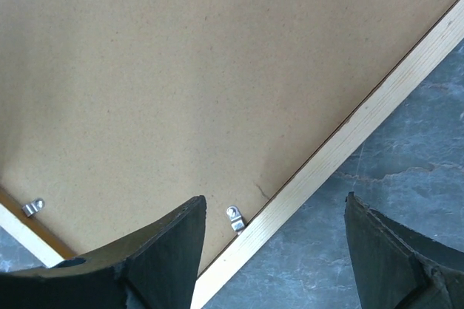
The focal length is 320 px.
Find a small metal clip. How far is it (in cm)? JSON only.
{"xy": [232, 211], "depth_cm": 20.7}
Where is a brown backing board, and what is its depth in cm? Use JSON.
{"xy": [154, 98], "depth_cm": 20.1}
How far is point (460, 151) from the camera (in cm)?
19.2
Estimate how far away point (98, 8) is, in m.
0.199
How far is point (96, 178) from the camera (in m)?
0.215
